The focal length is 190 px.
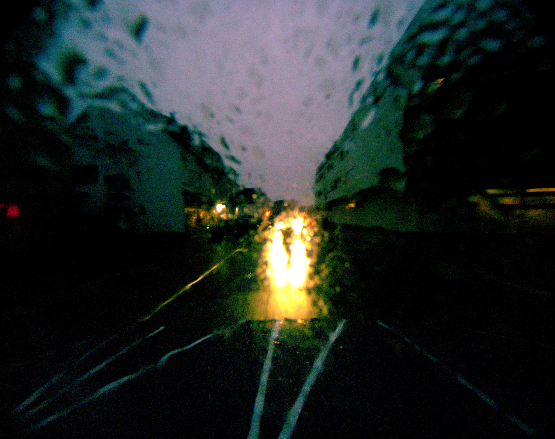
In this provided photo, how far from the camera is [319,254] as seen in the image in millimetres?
9054

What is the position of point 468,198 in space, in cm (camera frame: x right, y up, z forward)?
(1045, 127, 1072)

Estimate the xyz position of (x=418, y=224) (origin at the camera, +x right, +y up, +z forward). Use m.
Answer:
(7.84, -0.13, 10.95)

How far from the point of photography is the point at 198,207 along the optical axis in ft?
60.2

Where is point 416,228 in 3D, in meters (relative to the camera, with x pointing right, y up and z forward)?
(7.85, -0.38, 11.11)

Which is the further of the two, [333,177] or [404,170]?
[333,177]

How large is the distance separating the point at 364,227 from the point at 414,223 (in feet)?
23.6

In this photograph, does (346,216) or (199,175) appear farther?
(346,216)

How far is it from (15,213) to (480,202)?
1685 cm

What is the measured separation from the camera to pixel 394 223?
524 inches

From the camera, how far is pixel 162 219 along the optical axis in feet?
50.5

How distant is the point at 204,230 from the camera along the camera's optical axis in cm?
2096

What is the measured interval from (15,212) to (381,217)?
56.2 ft

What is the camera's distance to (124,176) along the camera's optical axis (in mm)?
15354

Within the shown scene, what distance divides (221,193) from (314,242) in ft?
52.6

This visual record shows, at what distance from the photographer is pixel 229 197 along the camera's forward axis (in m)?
29.3

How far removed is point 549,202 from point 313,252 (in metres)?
12.5

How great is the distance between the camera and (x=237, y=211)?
117 ft

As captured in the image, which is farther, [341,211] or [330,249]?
[341,211]

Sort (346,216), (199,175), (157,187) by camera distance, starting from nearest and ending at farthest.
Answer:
1. (157,187)
2. (199,175)
3. (346,216)

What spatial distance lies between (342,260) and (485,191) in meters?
9.48

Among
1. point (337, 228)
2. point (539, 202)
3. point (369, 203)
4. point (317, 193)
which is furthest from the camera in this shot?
point (317, 193)

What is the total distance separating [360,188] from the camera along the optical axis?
17093mm
